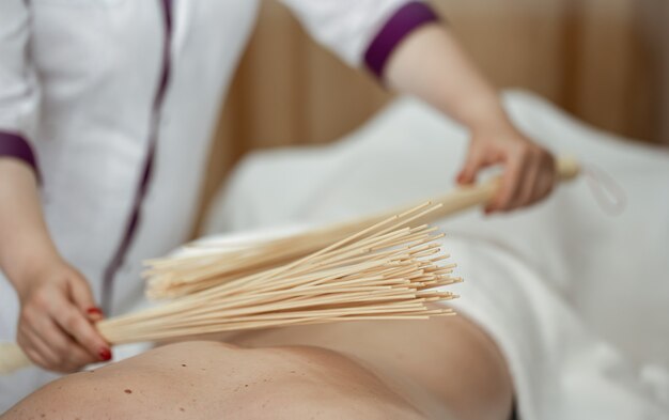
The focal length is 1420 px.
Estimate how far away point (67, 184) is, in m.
1.719
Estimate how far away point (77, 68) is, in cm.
166.4
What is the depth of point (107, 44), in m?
1.663
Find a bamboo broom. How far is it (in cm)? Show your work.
Position in the image: (298, 244)
Edges: (148, 285), (577, 167)
Apparent size = sqrt((577 - 148)^2 + (285 - 167)^2) = 445 px
Physical size: about 46.0 cm
Distance = focal length * physical size / apparent size = 1420 * 46.0 / 445 = 146.8 cm
